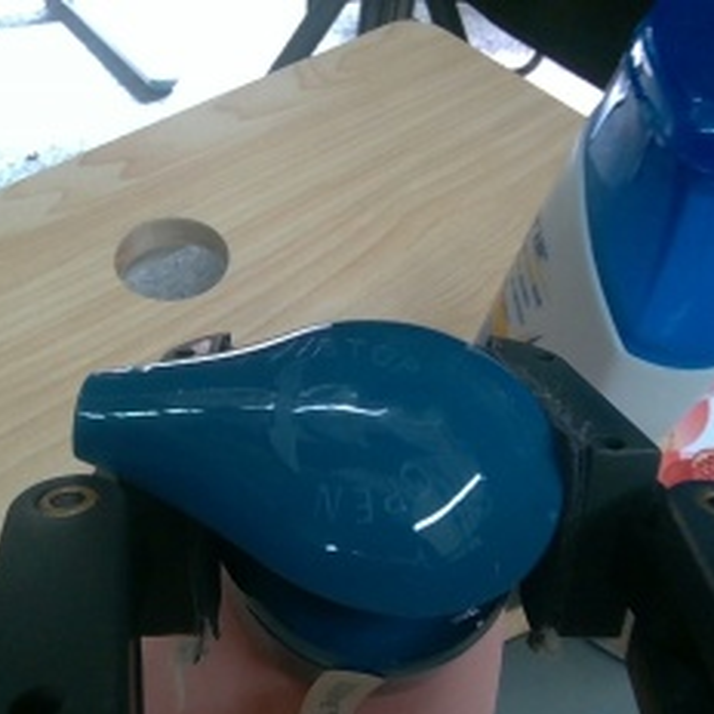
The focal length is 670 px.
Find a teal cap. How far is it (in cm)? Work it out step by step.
Location: (321, 463)
Opposite edges: (223, 351), (505, 599)
Size in pixels = √((505 − 223)² + (599 − 351)²) = 376 px
True size ≈ 4.3 cm
Depth = focal length × true size ÷ size in pixels = 670 × 4.3 ÷ 376 = 7.7 cm
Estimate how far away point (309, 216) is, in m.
0.317
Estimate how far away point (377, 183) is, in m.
0.333
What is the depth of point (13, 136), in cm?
126.1
